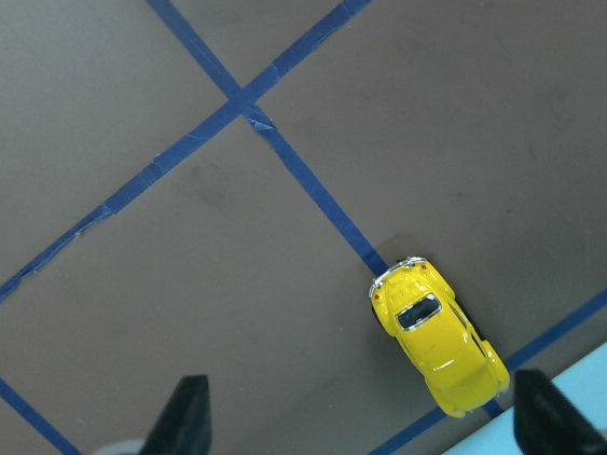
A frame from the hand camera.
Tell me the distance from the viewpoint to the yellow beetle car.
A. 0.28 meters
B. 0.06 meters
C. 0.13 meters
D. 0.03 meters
A

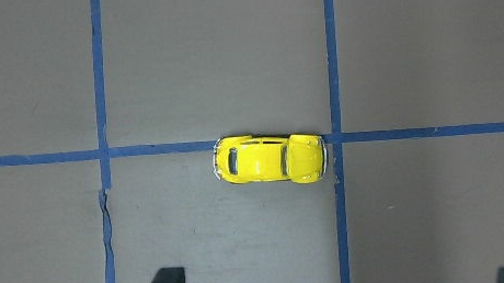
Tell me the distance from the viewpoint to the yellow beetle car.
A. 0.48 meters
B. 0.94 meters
A

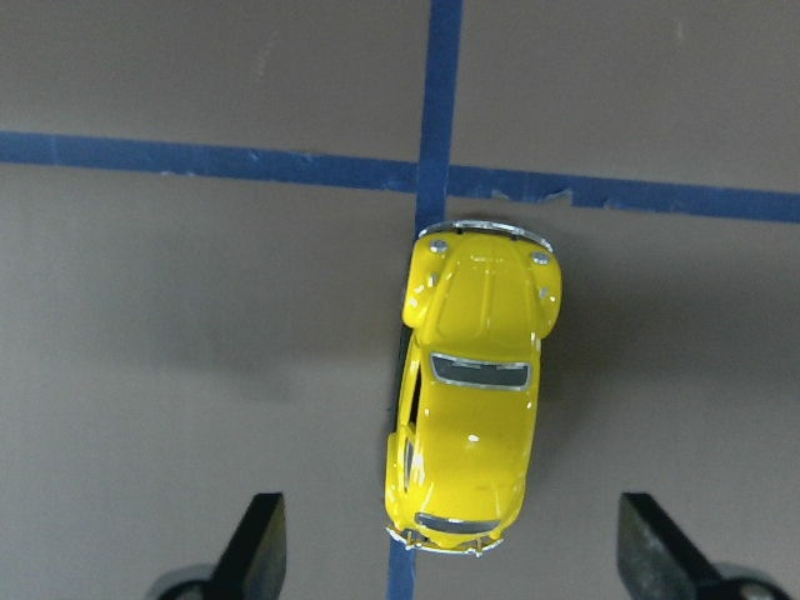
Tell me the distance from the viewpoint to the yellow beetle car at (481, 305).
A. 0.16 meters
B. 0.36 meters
A

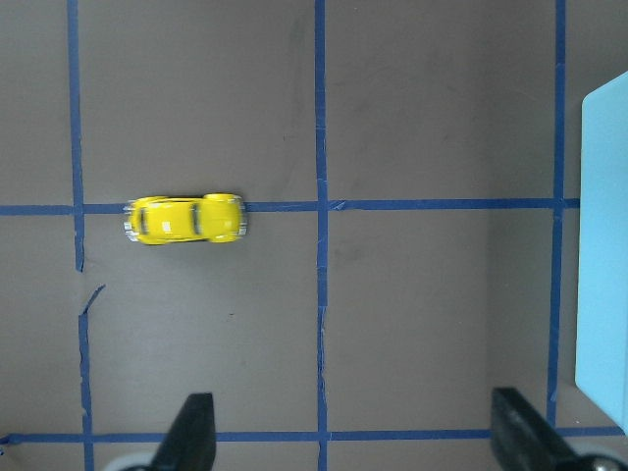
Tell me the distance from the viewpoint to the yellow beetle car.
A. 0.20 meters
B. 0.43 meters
B

